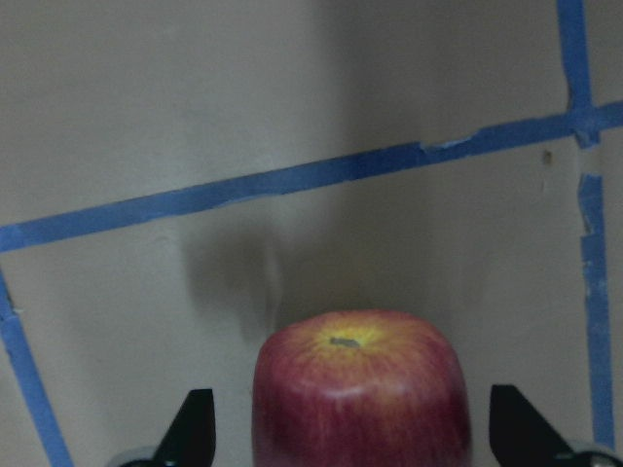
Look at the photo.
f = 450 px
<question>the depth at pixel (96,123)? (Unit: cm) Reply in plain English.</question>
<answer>16.7 centimeters.</answer>
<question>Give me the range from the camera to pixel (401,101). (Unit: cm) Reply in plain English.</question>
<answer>That's 16.9 centimeters.</answer>
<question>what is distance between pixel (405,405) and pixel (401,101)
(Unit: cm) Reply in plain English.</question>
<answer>Roughly 10.7 centimeters in a straight line.</answer>
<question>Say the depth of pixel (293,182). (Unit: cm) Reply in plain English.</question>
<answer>I'd say 17.4 centimeters.</answer>
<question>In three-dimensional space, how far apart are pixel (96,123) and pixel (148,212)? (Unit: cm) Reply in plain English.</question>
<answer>Straight line: 3.7 centimeters.</answer>
